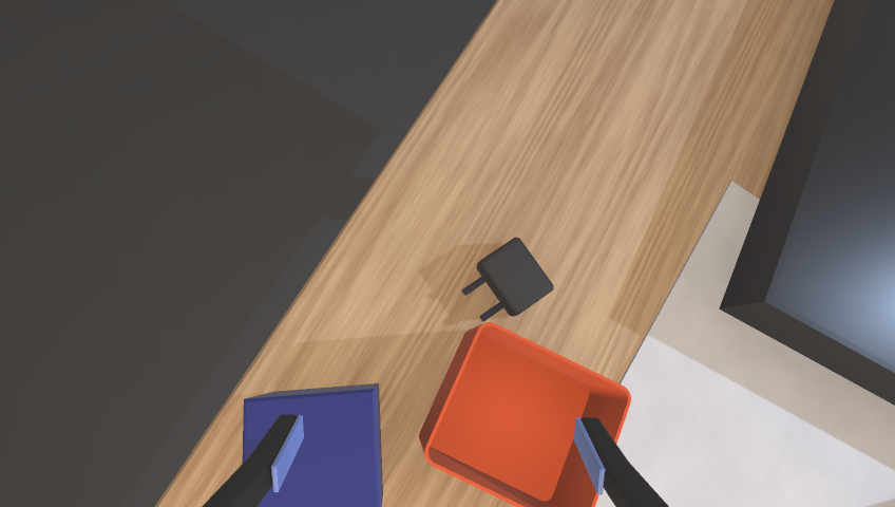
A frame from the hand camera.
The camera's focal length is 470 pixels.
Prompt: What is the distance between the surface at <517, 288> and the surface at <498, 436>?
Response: roughly 0.09 m

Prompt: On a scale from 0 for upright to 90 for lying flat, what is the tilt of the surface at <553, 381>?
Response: roughly 90 degrees

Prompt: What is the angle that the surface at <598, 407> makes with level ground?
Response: roughly 90 degrees

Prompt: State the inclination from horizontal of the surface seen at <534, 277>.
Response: roughly 0 degrees

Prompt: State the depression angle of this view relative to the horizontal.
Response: roughly 76 degrees

